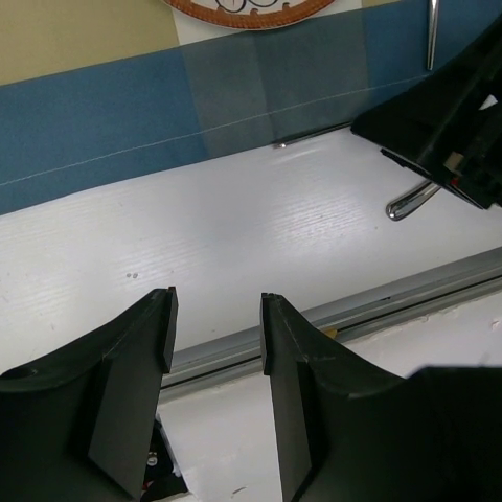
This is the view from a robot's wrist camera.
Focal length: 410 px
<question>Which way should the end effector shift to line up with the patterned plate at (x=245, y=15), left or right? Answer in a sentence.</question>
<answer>I'd say right.</answer>
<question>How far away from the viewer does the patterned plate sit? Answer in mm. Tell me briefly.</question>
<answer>260 millimetres.</answer>
